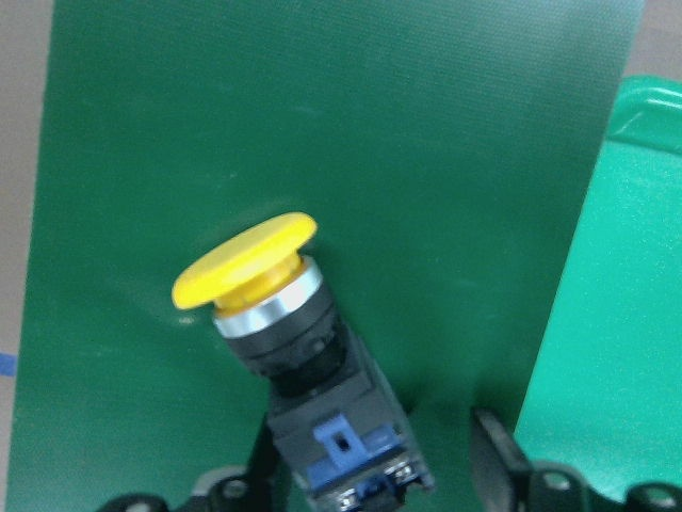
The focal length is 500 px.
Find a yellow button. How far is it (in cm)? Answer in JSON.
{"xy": [257, 261], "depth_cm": 12.1}
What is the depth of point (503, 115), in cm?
13.8
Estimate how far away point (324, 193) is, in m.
0.138
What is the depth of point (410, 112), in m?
0.136
